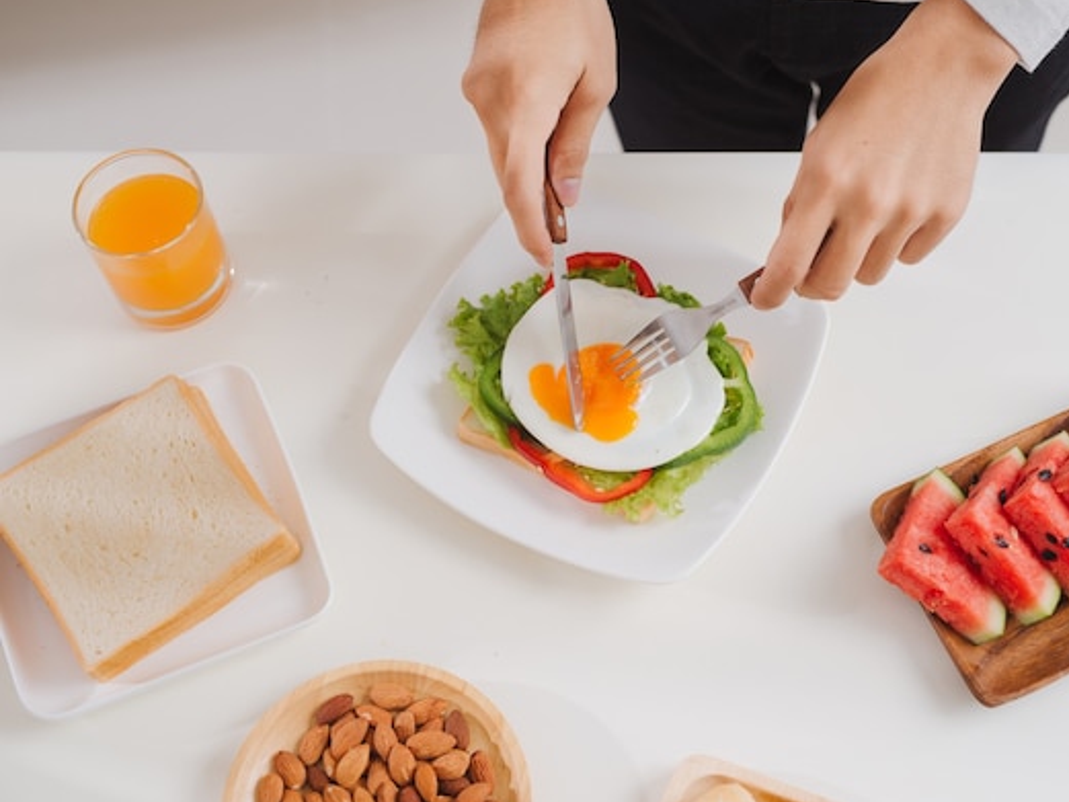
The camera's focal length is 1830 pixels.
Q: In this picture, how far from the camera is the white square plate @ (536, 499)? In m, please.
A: The white square plate @ (536, 499) sits about 0.890 m away.
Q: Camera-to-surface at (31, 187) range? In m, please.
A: It's about 1.003 m away.
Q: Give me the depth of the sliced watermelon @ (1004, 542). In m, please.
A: Maybe 0.851 m.
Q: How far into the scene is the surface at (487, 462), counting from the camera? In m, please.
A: 0.903 m from the camera.
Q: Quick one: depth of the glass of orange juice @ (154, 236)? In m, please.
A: Its depth is about 0.937 m.
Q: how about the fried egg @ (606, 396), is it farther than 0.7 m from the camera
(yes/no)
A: yes
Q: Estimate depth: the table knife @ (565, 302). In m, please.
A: The depth is 0.872 m.
